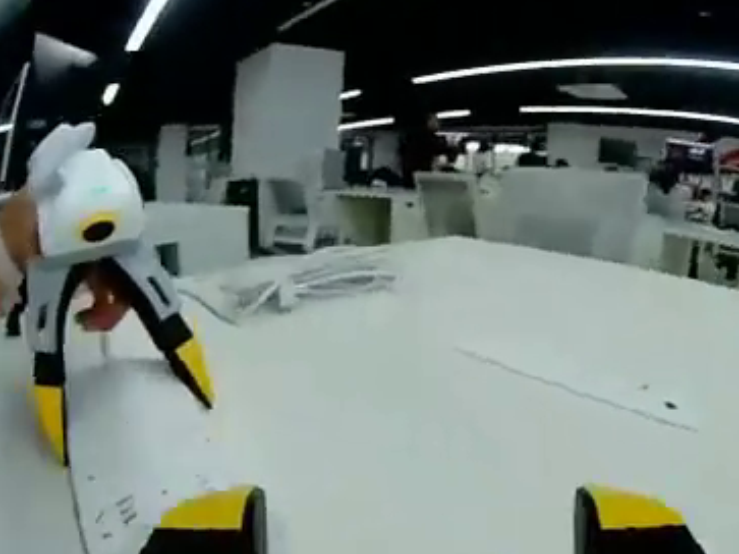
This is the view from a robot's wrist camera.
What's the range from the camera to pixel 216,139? Approx. 5.117m.
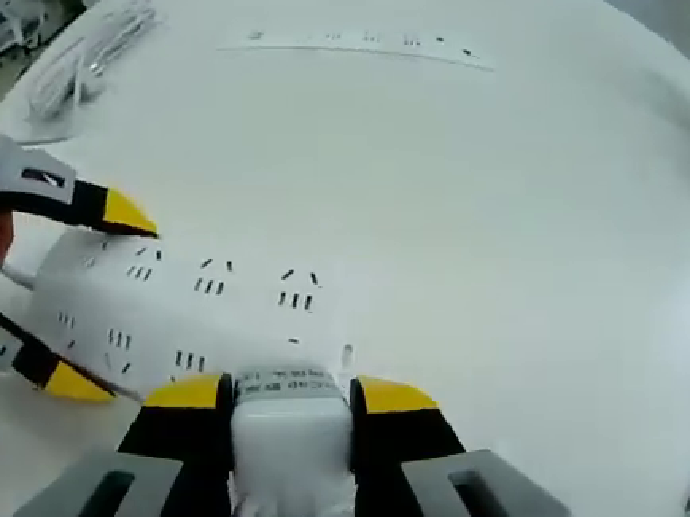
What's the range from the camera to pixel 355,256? Approx. 0.204m.
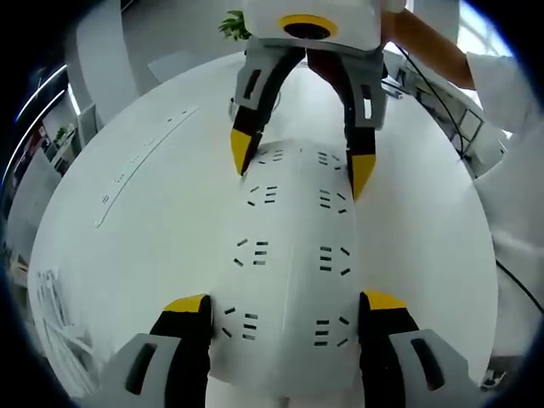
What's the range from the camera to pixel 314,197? Approx. 0.131m.
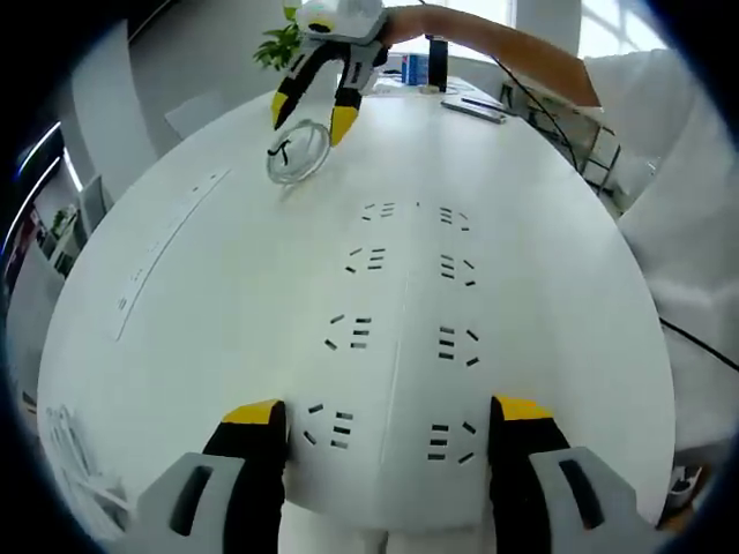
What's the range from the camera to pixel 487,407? Approx. 0.094m.
